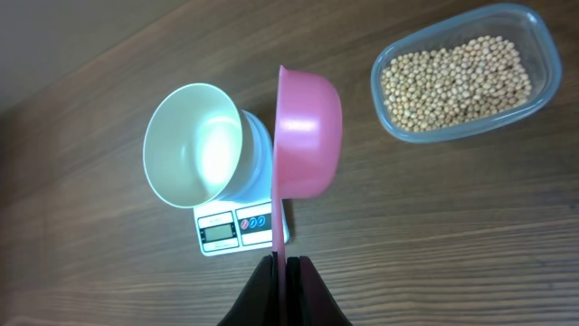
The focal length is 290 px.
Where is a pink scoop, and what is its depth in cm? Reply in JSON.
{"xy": [308, 112], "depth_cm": 13.1}
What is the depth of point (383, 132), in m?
0.384
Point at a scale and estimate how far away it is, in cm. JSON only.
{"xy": [232, 220], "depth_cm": 44.0}
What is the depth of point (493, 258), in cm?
31.7
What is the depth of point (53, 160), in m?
0.699
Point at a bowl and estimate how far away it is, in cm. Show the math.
Pixel: (511, 21)
Edge pixels: (446, 20), (483, 131)
Size in pixels = sqrt((483 - 446)^2 + (131 - 20)^2) = 117 px
Physical size: about 12.2 cm
Depth = focal length * physical size / size in pixels = 290 * 12.2 / 117 = 30.2 cm
